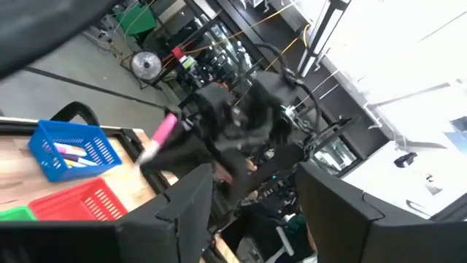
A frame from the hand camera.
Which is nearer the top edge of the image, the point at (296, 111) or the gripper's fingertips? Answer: the point at (296, 111)
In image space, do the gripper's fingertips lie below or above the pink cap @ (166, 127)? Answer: below
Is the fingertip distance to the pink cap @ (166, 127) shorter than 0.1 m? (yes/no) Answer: no
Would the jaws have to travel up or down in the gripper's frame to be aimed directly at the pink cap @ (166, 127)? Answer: down
